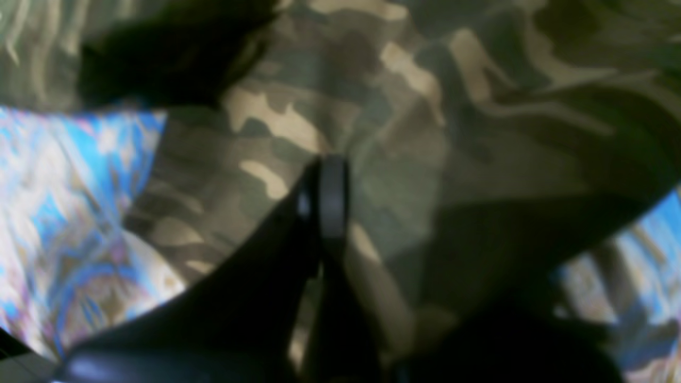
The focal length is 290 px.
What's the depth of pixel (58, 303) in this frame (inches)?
approx. 6.1 in
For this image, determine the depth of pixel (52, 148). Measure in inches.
approx. 6.1 in
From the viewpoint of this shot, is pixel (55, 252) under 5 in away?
no
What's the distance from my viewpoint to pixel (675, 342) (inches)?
approx. 3.4 in
